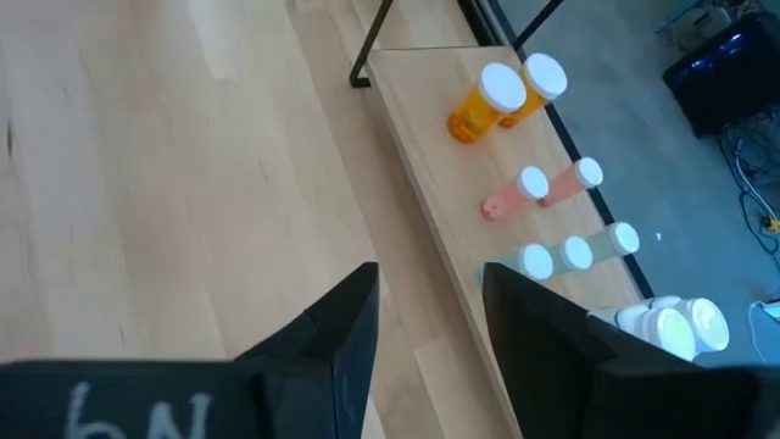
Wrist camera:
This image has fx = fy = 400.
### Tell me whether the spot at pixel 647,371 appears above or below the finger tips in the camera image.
Below.

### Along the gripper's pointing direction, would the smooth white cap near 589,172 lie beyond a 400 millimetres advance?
Nope.

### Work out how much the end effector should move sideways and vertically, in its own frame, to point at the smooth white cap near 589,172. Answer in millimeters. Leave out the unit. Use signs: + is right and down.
163, 27

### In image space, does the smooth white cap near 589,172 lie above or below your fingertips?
Above.

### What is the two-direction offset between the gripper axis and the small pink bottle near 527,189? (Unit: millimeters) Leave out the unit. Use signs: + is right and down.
97, 31

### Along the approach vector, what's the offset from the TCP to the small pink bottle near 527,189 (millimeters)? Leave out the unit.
203

